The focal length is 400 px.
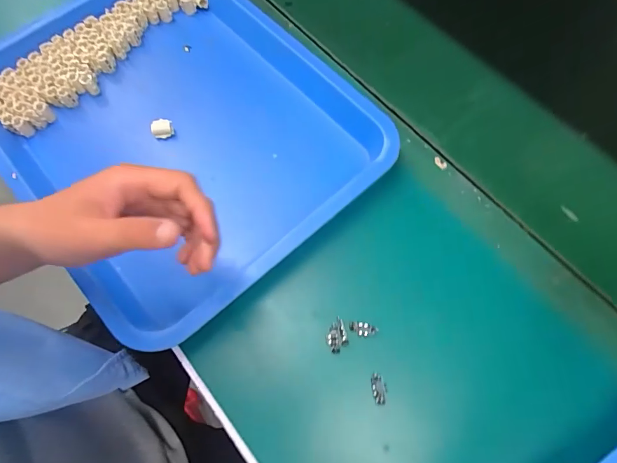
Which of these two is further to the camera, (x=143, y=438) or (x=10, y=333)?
(x=143, y=438)

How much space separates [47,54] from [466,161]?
528 millimetres

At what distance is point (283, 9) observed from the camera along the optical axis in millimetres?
548

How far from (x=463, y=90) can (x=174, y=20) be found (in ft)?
1.299

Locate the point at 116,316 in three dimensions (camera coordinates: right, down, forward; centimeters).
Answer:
(-17.2, 7.7, 35.4)

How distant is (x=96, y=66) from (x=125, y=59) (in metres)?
0.037

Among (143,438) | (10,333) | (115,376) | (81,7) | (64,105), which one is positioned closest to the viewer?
(10,333)

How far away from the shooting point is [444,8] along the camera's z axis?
1.020 m

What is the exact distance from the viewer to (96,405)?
0.389m

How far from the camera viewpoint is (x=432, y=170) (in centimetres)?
45.0

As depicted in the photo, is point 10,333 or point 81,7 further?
point 81,7

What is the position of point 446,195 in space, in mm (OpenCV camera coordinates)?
(150, -39, 435)

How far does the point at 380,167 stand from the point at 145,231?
0.795ft

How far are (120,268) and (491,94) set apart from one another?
485 millimetres

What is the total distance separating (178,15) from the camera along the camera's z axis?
54.0 cm

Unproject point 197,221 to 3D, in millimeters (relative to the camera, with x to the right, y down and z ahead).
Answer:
(-76, -7, 270)

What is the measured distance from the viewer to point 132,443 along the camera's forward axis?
0.382m

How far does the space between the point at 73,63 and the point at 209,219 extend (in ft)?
1.186

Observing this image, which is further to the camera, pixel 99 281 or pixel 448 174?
pixel 448 174

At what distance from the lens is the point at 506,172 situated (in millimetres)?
476

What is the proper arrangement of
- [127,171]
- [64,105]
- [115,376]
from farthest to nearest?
[64,105] > [115,376] > [127,171]

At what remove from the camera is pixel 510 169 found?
1.564 feet

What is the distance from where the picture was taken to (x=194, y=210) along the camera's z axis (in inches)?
10.59
